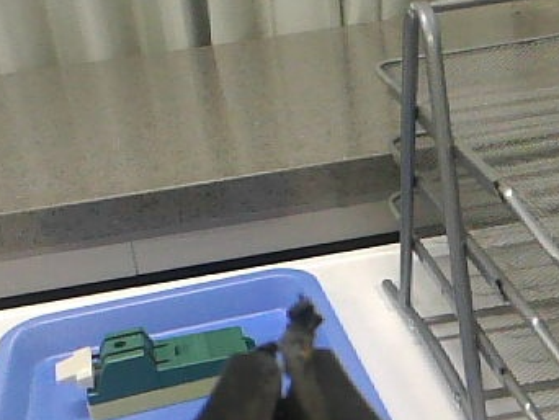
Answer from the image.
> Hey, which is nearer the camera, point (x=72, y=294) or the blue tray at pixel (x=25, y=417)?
It looks like the blue tray at pixel (x=25, y=417) is nearer.
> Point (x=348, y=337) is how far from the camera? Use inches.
The depth is 23.3 inches.
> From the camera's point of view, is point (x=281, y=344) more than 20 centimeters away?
Nope.
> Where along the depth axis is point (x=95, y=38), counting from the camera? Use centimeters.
Looks like 129.7 centimeters.
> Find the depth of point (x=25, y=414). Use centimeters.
Roughly 59.2 centimeters from the viewpoint.
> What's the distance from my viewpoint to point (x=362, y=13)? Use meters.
Approximately 1.335 meters.
